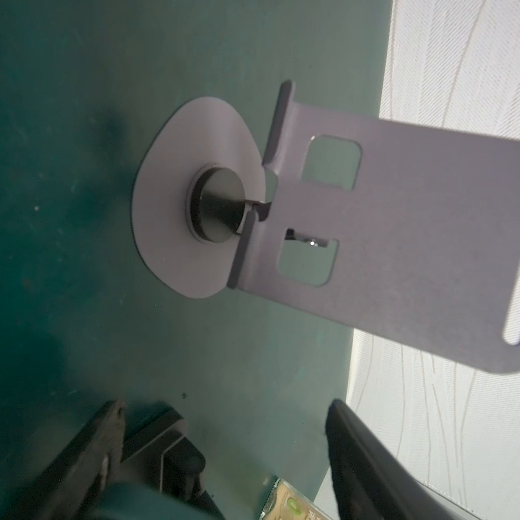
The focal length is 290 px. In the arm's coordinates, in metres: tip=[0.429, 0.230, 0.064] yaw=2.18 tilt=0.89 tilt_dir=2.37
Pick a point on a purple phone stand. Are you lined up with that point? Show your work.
Purple phone stand: at (401, 251)
Going straight down, the gripper lands at: (133, 354)
Offset right in the image: about 0.035 m
Offset up in the image: about 0.052 m
Image right, in the arm's axes = (cos(yaw), sin(yaw)) = (cos(2.18), sin(2.18)) = (-0.572, 0.820)
Image up, in the arm's axes = (-sin(yaw), cos(yaw)) = (-0.820, -0.572)
Move = offset right * image right + offset up * image up = 0.035 * (-0.572, 0.820) + 0.052 * (-0.820, -0.572) = (-0.063, -0.001) m
Target = tip + move = (0.429, 0.230) + (-0.063, -0.001) = (0.366, 0.229) m
Distance to move = sqrt((-0.063)^2 + (-0.001)^2) = 0.063 m
Lined up (within 0.02 m)? 0.063 >= 0.02, so no
